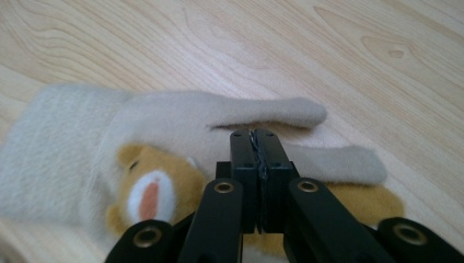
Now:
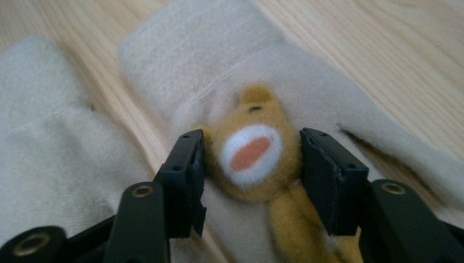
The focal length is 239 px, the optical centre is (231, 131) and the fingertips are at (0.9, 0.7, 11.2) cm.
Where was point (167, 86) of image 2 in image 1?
[57, 198]
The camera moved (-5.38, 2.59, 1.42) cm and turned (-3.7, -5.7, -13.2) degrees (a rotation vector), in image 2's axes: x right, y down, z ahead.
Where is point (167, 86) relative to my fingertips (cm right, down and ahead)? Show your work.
Match in image 1: (57, 198)
Lens distortion: small
Without the rotation = (57, 198) rotated by (3.7, 5.7, 13.2) degrees = (84, 142)
Parallax in x = 84 − 167 = -83 px
Pixels from centre = 84 − 231 = -147 px
Depth = (focal length × move right − pixels from centre × move ahead) / parallax = (239 × (-5.38) − (-147) × 1.42) / (-83) = (-1285.82 − (-208.74)) / (-83) = -1077.08 / (-83) = 13.0 cm
Right of the camera = (x − centre x) × depth / focal length = (167 − 231) × 13.0 / 239 = -3.5 cm
Down from the camera = (y − centre y) × depth / focal length = (86 − 131) × 13.0 / 239 = -2.4 cm
From the fingertips = (right, down, depth) − fingertips = (-3.5, -2.4, 13.0) − (0.9, 0.7, 11.2) = (-4.4, -3.1, 1.8) cm
If I closed now, would that point be between the fingertips? no
